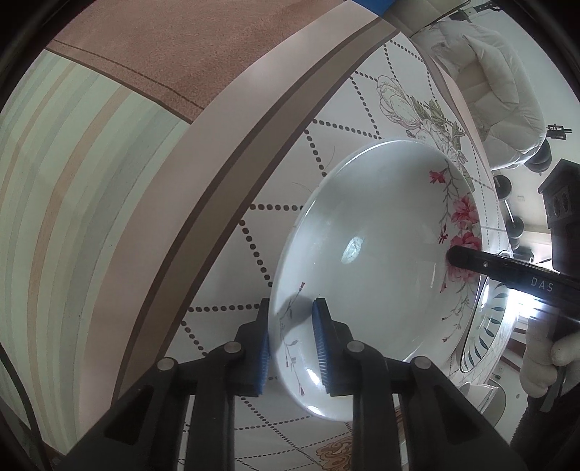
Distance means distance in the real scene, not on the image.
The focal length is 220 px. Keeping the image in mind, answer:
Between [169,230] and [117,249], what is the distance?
0.035 m

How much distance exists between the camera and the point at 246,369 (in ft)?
0.227

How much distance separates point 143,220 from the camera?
3.97 inches

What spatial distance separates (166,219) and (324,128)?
11.0 centimetres

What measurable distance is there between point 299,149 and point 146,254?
4.25 inches

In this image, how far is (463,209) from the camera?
0.152m

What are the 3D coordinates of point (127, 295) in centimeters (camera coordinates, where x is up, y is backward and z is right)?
(-2.8, -10.1, -9.6)

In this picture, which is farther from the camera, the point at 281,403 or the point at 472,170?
the point at 472,170

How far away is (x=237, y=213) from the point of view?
11.8 centimetres

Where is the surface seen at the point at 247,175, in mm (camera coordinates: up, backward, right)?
(40, -117, -24)

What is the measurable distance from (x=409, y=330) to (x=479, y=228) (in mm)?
118

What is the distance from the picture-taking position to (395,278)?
0.522ft

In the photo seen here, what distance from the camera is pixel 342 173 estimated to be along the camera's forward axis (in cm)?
10.3

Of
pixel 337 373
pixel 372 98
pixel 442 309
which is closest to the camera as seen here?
pixel 337 373

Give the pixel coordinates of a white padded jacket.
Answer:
[500, 90]

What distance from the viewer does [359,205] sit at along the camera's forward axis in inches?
5.18

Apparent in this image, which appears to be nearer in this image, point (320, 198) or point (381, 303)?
point (320, 198)

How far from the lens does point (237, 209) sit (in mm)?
118
